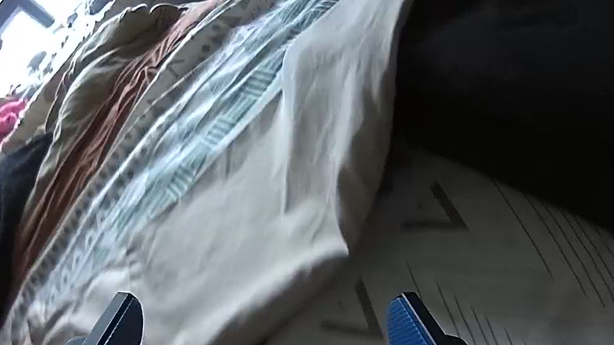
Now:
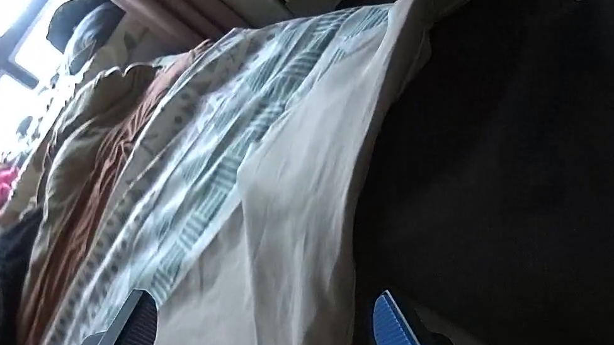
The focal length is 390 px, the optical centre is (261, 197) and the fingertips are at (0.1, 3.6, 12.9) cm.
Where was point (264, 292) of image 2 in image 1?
[303, 142]
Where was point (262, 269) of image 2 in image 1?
[305, 118]
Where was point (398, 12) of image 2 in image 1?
out of view
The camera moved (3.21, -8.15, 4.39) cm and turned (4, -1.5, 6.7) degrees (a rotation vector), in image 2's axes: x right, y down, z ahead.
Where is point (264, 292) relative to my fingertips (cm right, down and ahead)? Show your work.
Same point in image 1: (303, 142)
Lens distortion: small
Without the rotation = (303, 142) rotated by (-4, 1.5, -6.7) degrees = (308, 164)
Parallax in y = 164 − 292 = -128 px
Pixels from centre = 164 − 197 = -33 px
Depth = (focal length × move down − pixels from centre × move ahead) / parallax = (390 × (-8.15) − (-33) × 4.39) / (-128) = (-3178.5 − (-144.87)) / (-128) = -3033.63 / (-128) = 23.7 cm
Right of the camera = (x − centre x) × depth / focal length = (264 − 261) × 23.7 / 390 = 0.2 cm
Down from the camera = (y − centre y) × depth / focal length = (292 − 197) × 23.7 / 390 = 5.8 cm
Offset = (right, down, depth) − fingertips = (0.2, 5.8, 23.7) − (0.1, 3.6, 12.9) = (0.1, 2.2, 10.8) cm
Would the fingertips close on that exact spot? no
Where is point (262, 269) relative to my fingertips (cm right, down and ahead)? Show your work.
Same point in image 1: (305, 118)
Lens distortion: small
Without the rotation = (305, 118) rotated by (-4, 1.5, -6.7) degrees = (307, 141)
Parallax in y = 141 − 269 = -128 px
Pixels from centre = 141 − 197 = -56 px
Depth = (focal length × move down − pixels from centre × move ahead) / parallax = (390 × (-8.15) − (-56) × 4.39) / (-128) = (-3178.5 − (-245.84)) / (-128) = -2932.66 / (-128) = 22.9 cm
Right of the camera = (x − centre x) × depth / focal length = (262 − 261) × 22.9 / 390 = 0.1 cm
Down from the camera = (y − centre y) × depth / focal length = (269 − 197) × 22.9 / 390 = 4.2 cm
Offset = (right, down, depth) − fingertips = (0.1, 4.2, 22.9) − (0.1, 3.6, 12.9) = (0.0, 0.6, 10.0) cm
Would the fingertips close on that exact spot? no
